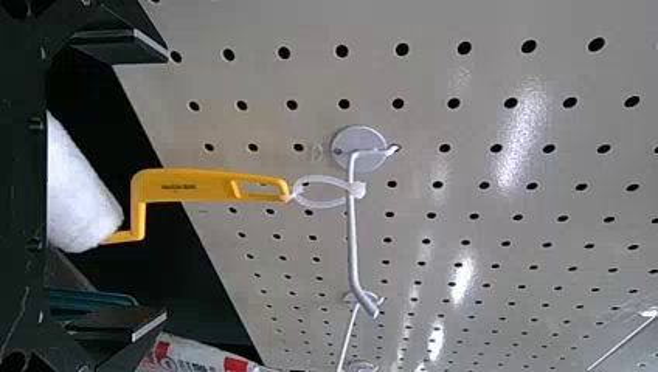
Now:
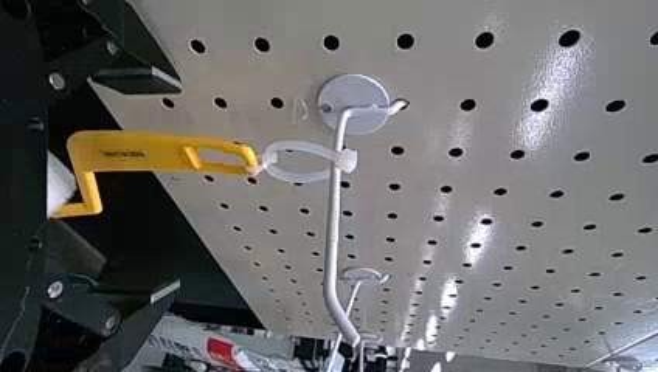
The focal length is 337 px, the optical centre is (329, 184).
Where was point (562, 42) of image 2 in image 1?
[507, 105]
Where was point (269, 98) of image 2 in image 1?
[292, 144]
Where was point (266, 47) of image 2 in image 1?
[294, 106]
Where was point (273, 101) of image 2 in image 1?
[295, 146]
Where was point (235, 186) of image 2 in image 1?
[254, 217]
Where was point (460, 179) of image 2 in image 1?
[442, 206]
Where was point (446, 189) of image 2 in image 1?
[431, 215]
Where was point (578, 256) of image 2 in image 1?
[542, 272]
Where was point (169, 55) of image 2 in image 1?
[218, 111]
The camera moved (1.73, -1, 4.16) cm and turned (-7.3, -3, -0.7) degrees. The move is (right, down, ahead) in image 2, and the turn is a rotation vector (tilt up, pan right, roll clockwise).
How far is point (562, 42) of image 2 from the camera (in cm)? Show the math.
Match in image 1: (507, 105)
Lens distortion: small
With the camera's turn undone = (507, 105) rotated by (7.3, 3, 0.7) degrees = (539, 57)
Shift in x = 539 - 562 = -23 px
Pixels from centre = 539 - 329 = 210 px
Depth = (focal length * move right - pixels from centre * move ahead) / shift = (337 * 1.73 - 210 * 4.16) / (-23) = (583.01 - 873.6) / (-23) = -290.59 / (-23) = 12.6 cm
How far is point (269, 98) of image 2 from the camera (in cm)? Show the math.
Match in image 1: (292, 144)
Lens distortion: small
With the camera's turn undone = (292, 144) rotated by (7.3, 3, 0.7) degrees = (310, 99)
Shift in x = 310 - 269 = 41 px
Pixels from centre = 310 - 329 = -19 px
Depth = (focal length * move right - pixels from centre * move ahead) / shift = (337 * 1.73 - (-19) * 4.16) / 41 = (583.01 - (-79.04)) / 41 = 662.05 / 41 = 16.1 cm
